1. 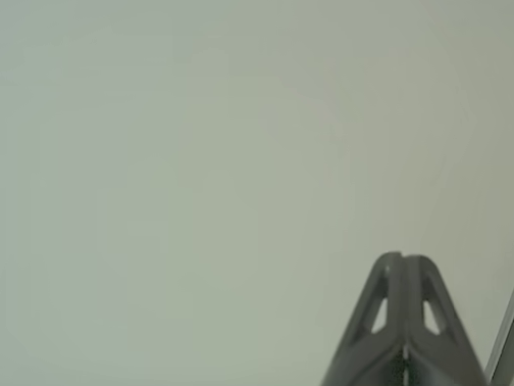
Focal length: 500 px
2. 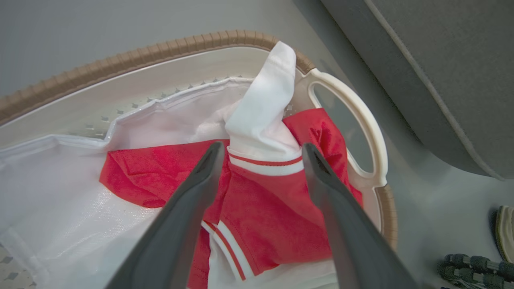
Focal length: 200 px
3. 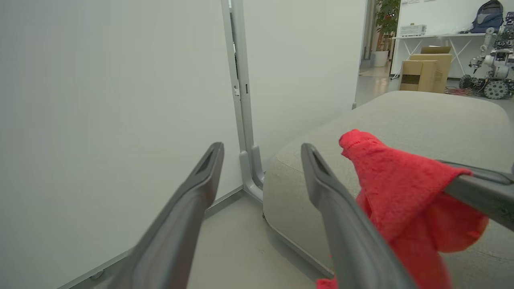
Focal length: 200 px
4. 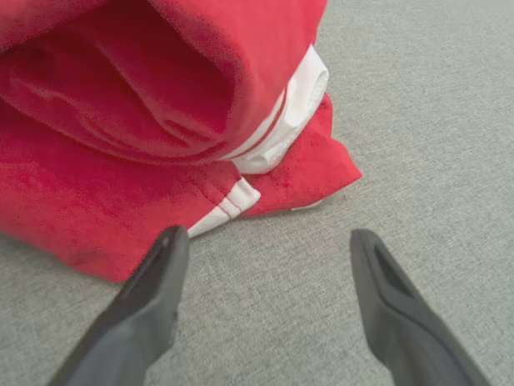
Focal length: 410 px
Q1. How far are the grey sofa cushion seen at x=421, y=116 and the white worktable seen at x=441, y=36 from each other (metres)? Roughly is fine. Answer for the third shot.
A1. 3.51 meters

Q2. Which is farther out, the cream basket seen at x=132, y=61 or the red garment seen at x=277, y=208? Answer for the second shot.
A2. The red garment

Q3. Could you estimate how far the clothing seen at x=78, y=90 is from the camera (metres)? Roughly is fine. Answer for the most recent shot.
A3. 0.12 meters

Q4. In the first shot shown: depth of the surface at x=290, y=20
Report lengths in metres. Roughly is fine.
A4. 0.64 meters

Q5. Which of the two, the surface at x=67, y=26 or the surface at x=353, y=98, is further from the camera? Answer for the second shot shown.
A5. The surface at x=67, y=26

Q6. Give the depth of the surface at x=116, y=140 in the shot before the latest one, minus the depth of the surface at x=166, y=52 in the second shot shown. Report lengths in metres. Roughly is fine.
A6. 0.37 meters

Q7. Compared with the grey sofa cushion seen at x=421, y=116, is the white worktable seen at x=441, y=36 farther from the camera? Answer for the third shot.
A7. Yes

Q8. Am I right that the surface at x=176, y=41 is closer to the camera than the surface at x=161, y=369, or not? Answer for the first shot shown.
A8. Yes

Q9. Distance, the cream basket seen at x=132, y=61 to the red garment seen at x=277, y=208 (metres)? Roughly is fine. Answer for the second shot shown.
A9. 0.16 meters

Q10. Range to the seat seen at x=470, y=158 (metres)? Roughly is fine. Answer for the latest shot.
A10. 0.27 meters

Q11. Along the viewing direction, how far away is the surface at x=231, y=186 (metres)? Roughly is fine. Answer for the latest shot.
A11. 0.16 meters

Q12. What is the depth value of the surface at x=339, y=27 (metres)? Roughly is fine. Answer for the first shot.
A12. 0.64 meters

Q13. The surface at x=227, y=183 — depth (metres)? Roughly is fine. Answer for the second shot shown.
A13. 0.20 meters

